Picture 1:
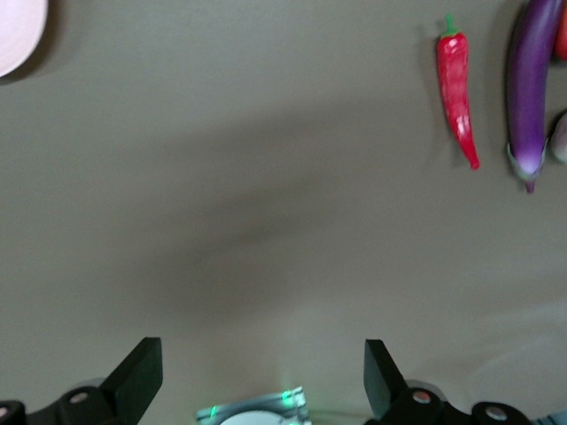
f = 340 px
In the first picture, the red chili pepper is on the right.
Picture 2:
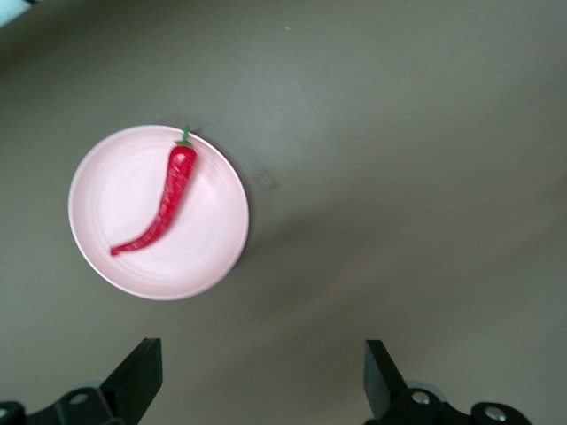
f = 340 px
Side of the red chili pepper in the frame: left.
